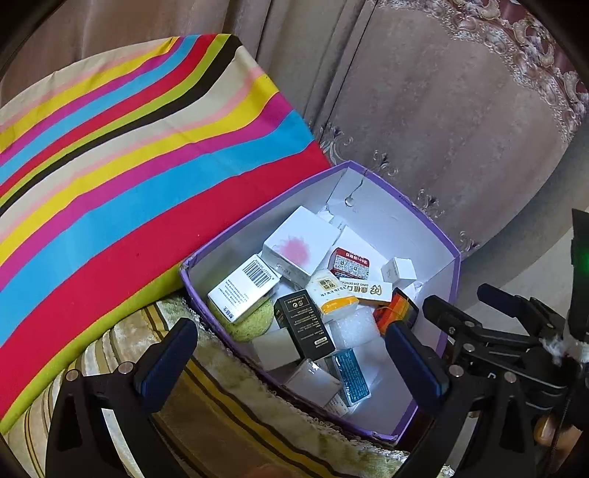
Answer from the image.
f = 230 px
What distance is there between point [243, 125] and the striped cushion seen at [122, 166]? about 20.6 centimetres
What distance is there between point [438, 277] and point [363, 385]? about 21.4 centimetres
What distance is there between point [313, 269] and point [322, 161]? about 17.5 centimetres
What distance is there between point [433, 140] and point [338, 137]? about 40.1 centimetres
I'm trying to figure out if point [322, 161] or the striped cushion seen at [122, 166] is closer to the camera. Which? the striped cushion seen at [122, 166]
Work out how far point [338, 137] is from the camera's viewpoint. about 86.0 centimetres
